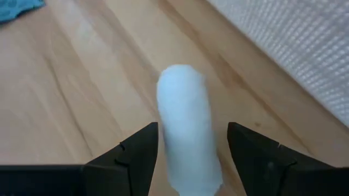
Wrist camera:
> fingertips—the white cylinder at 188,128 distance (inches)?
0.1 inches.
